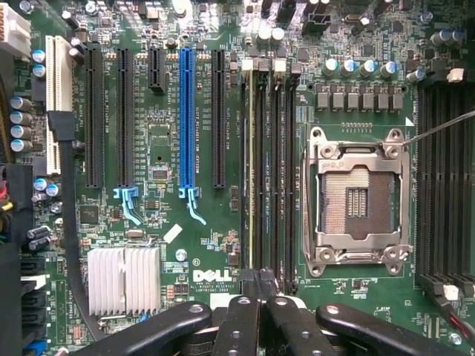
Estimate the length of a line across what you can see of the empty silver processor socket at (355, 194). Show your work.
Physical size ≈ 8.4 cm
Opposite edges: (354, 141), (357, 263)
Size in the image = √((357 - 354)² + (263 - 141)²) = 122 px
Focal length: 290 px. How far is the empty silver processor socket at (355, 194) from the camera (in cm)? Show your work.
Distance = focal length × physical size / size in the image = 290 × 8.4 / 122 = 20.0 cm
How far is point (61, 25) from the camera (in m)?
0.19
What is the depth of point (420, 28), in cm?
20.4
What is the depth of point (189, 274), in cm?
20.0
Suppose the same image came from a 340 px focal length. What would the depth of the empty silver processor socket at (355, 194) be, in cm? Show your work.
Distance = focal length × physical size / size in the image = 340 × 8.4 / 122 = 23.4 cm
